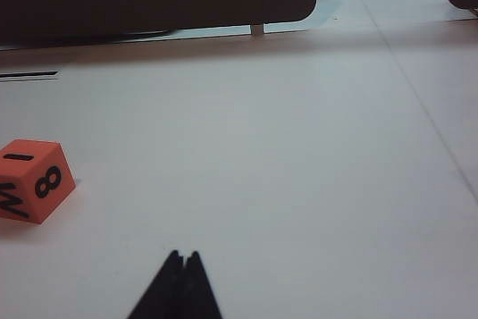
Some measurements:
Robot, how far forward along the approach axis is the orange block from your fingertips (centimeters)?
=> 18.8
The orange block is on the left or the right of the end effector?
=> left
